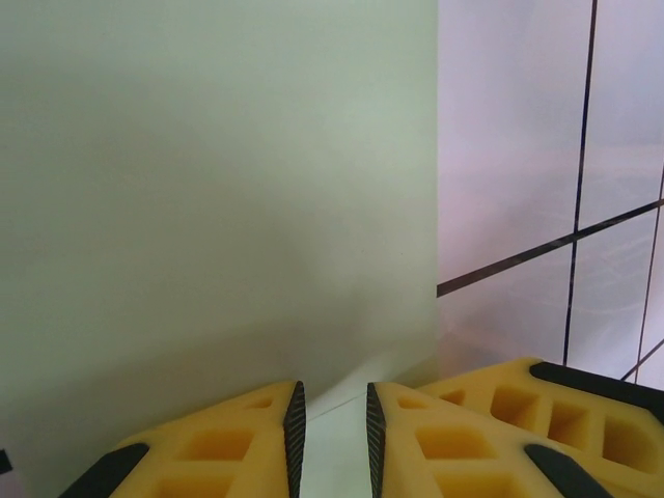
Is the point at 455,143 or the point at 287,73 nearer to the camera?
the point at 287,73

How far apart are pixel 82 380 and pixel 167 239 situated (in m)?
0.027

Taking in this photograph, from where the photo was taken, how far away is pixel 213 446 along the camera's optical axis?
0.070m

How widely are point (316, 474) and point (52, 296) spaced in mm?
74

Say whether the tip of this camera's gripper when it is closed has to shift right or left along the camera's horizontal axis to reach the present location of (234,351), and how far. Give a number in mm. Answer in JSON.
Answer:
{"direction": "left", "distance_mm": 20}

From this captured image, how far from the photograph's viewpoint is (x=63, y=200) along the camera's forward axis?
6.1 cm

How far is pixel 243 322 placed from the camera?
82 millimetres

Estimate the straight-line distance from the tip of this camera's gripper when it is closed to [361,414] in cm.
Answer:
1.8

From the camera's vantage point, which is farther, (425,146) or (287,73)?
(425,146)

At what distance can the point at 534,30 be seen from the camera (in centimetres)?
12.7

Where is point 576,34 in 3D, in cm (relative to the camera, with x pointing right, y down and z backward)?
(8.6, -7.6, -14.2)

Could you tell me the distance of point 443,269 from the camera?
12.0 cm

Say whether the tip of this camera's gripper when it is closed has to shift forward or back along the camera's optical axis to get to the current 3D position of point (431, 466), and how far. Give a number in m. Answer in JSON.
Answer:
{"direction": "back", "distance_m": 0.036}

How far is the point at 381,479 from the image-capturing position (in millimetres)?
75

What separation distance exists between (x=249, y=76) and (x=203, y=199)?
0.024 metres

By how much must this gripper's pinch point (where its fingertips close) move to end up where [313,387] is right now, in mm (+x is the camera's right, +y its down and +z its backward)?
(-5, -2, -2)

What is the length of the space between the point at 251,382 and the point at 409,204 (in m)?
0.057

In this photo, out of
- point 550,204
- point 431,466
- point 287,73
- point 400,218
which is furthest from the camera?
point 550,204

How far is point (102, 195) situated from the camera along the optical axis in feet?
0.209

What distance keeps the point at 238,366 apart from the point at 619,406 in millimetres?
89

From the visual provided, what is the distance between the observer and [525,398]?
104mm

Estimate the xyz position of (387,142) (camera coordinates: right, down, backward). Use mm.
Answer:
(14, -26, -97)

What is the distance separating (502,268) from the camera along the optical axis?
0.455ft

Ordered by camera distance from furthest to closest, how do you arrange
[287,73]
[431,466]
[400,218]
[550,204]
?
[550,204] > [400,218] > [287,73] > [431,466]

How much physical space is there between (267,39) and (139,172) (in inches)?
1.34

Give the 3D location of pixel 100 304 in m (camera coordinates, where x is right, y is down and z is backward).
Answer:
(-0.037, 0.009, -0.066)

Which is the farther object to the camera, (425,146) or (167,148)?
(425,146)
